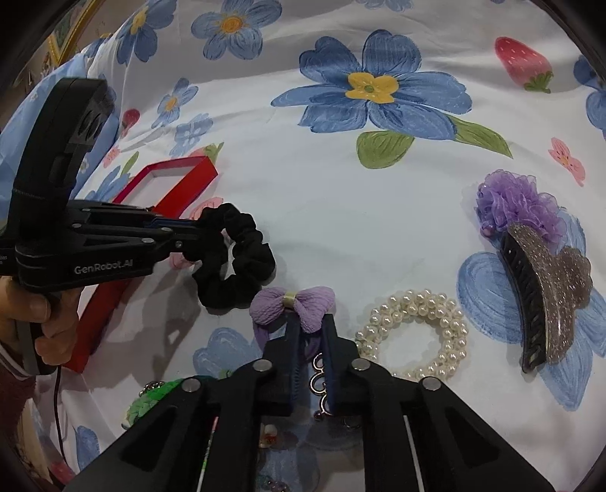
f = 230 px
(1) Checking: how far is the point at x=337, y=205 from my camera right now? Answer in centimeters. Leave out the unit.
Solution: 17.0
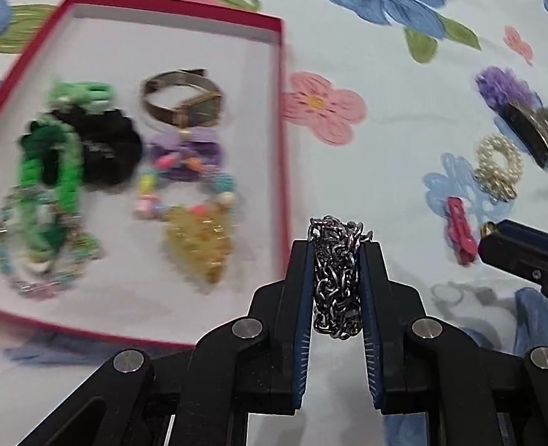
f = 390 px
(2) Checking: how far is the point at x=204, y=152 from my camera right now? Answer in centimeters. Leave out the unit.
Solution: 25.6
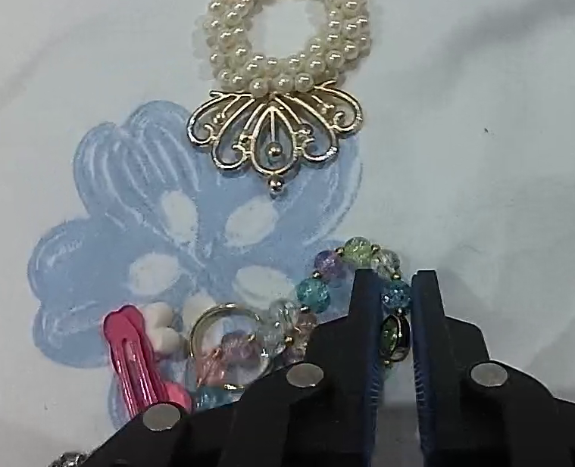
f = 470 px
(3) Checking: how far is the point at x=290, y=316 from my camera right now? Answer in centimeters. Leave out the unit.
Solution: 12.2
